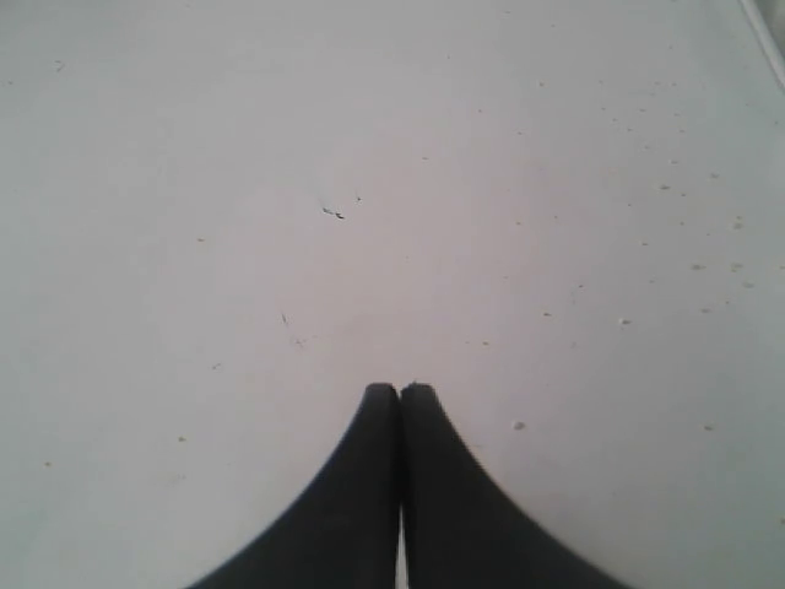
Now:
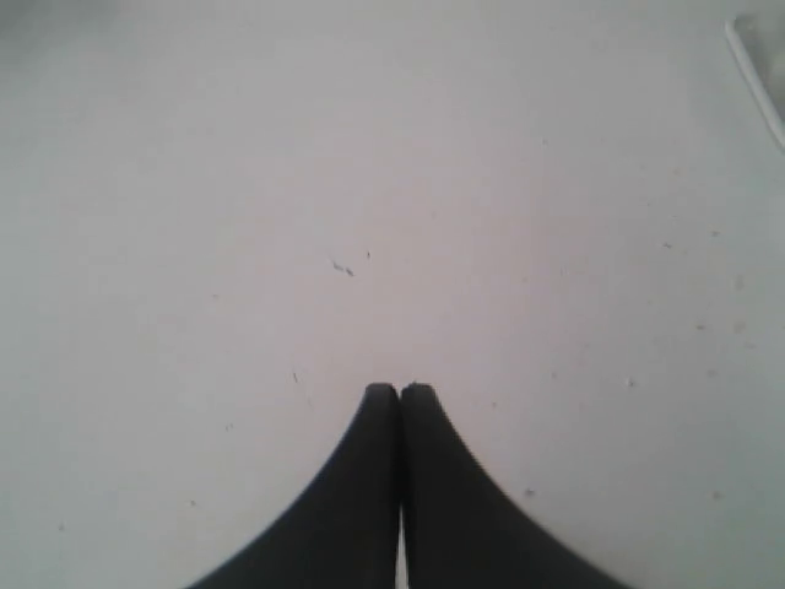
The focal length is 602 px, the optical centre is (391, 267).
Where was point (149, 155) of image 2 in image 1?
[128, 95]
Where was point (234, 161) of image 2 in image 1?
[218, 102]
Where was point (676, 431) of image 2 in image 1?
[670, 371]
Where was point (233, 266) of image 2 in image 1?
[219, 210]
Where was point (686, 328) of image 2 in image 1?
[682, 269]
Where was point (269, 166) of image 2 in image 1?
[254, 107]
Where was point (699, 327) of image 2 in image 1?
[696, 268]
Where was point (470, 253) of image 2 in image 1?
[463, 196]
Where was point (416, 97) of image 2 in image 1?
[408, 35]
